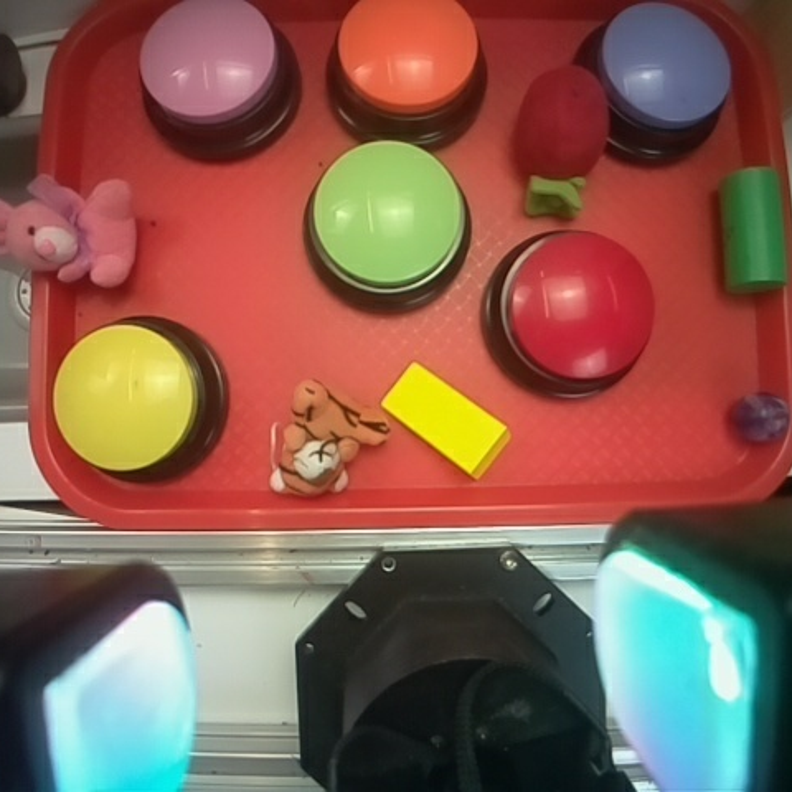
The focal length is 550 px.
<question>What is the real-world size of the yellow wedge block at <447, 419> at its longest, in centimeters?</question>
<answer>I'd say 6.4 cm.</answer>
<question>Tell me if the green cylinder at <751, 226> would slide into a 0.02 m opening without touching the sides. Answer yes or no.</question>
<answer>No.</answer>
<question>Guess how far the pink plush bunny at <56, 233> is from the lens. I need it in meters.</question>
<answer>About 0.248 m.</answer>
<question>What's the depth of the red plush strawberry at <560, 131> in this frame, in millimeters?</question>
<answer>Looks like 254 mm.</answer>
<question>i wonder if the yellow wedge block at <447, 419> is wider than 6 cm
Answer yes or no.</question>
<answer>No.</answer>
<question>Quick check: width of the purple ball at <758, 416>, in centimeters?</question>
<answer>Around 2.9 cm across.</answer>
